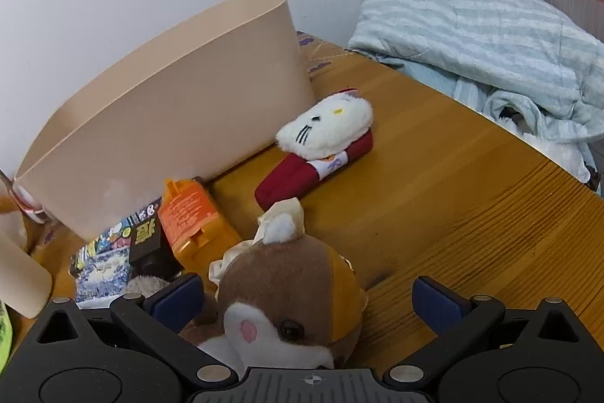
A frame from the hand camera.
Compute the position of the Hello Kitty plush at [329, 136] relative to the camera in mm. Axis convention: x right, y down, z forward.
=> (12, -46, 217)
